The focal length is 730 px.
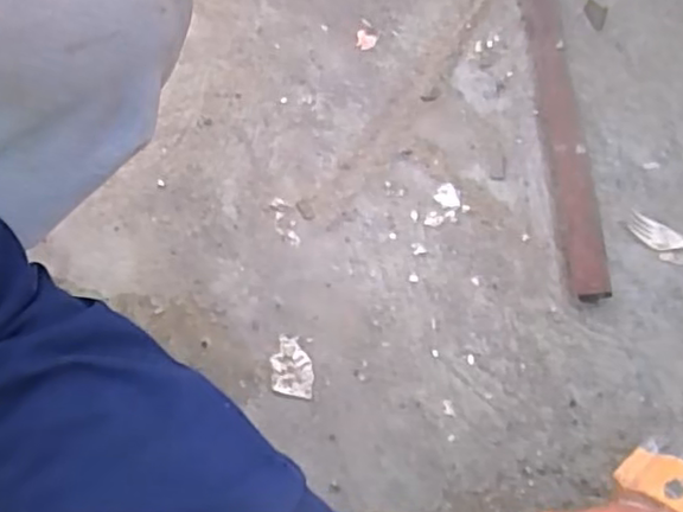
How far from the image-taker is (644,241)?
2.169 ft

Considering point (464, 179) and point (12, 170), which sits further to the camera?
point (464, 179)

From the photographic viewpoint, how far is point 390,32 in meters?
0.72

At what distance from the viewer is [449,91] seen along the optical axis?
0.70m

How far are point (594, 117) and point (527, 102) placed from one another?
6.5cm

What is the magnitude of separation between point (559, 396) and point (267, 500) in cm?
36.7

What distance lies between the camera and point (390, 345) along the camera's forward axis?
61.6 centimetres

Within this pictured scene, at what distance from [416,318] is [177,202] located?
0.23 metres

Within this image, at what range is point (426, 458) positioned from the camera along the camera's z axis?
0.59 m

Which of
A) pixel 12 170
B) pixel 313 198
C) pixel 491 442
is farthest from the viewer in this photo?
pixel 313 198

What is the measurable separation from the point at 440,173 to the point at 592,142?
150 millimetres

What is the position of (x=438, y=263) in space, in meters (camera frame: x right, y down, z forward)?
(0.084, 0.006, 0.645)

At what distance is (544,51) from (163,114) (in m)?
0.38

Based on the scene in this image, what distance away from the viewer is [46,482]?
290 mm

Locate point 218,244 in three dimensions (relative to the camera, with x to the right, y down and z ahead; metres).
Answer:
(-0.107, -0.011, 0.638)

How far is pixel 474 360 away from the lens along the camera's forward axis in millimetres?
616

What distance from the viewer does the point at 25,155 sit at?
0.868 ft

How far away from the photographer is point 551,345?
62.5 cm

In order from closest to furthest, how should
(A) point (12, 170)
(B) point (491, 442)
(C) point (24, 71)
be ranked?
(C) point (24, 71)
(A) point (12, 170)
(B) point (491, 442)

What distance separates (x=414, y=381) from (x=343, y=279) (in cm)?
10.2

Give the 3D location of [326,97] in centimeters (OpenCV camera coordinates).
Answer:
(-1.4, -15.2, 69.3)

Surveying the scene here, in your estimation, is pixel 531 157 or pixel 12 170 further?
pixel 531 157

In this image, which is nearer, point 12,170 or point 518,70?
point 12,170
